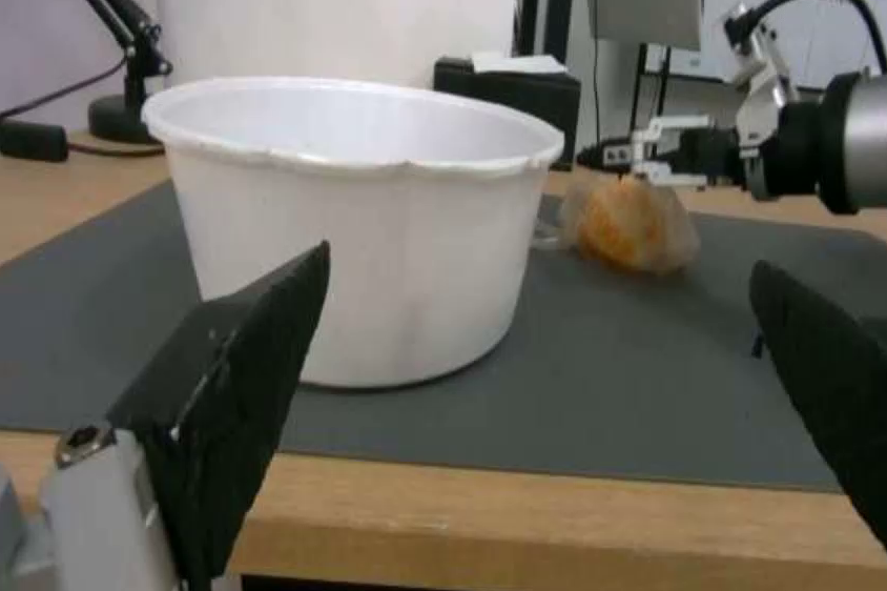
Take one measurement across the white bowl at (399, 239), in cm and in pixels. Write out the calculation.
Real size ≈ 17.4 cm
Edges: (182, 214), (526, 255)
Apparent size = √((526 − 182)² + (255 − 214)²) = 346 px
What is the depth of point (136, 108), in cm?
60.4
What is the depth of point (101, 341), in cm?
26.7
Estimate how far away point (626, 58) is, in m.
2.796
